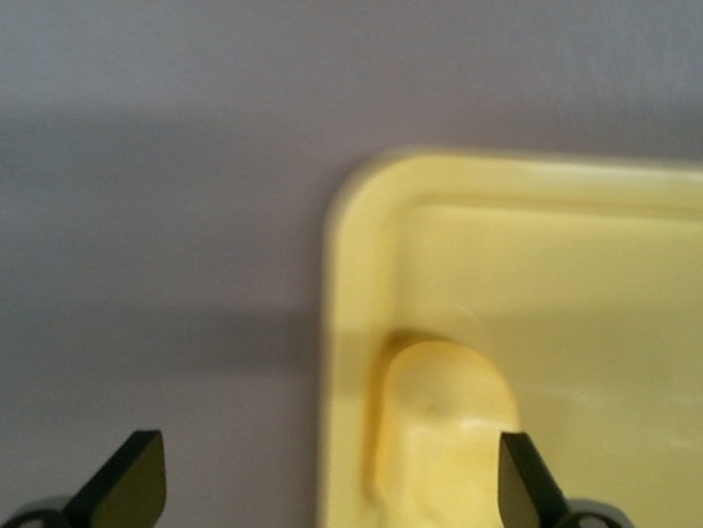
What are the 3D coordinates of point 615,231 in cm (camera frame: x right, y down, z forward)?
(11.2, -1.4, 23.6)

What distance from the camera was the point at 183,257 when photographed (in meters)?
0.258

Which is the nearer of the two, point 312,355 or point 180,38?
point 180,38

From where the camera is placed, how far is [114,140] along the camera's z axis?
0.245 m

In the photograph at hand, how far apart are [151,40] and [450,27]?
0.396 feet

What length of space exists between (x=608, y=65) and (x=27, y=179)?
25.1 cm

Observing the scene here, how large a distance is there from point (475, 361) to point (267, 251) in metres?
0.102

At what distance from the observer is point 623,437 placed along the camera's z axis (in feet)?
0.868

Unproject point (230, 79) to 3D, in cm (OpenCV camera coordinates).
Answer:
(-5.0, -7.6, 23.3)

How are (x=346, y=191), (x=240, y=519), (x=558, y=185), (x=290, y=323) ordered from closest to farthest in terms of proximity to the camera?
1. (x=558, y=185)
2. (x=346, y=191)
3. (x=290, y=323)
4. (x=240, y=519)

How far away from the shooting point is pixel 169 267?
260mm

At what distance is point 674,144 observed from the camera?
0.738 feet

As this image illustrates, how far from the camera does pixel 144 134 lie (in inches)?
9.56

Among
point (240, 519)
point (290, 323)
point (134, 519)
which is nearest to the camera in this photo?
point (134, 519)

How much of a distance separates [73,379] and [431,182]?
19.8 centimetres

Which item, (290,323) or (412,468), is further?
(290,323)

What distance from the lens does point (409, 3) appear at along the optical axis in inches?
8.58

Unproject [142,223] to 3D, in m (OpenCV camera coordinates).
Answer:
(-0.093, -0.018, 0.255)

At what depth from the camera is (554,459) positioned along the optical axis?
0.890 ft

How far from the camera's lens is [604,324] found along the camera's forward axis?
0.249 metres

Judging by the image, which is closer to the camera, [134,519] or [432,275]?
[134,519]

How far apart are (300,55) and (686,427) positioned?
24.1cm

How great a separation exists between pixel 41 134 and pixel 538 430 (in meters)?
0.261
